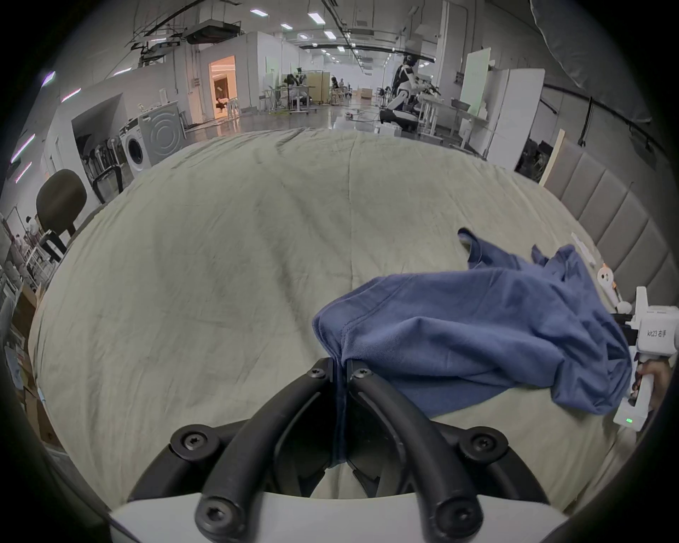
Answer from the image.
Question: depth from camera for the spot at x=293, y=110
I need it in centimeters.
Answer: Approximately 386.3cm

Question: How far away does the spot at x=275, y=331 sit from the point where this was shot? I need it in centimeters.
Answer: Approximately 17.8cm

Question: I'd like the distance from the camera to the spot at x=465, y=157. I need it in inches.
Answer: Approximately 25.9in

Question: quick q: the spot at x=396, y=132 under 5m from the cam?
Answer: Yes

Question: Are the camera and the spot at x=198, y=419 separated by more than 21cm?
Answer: No

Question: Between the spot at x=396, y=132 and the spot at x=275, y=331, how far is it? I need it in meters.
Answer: Approximately 3.086m

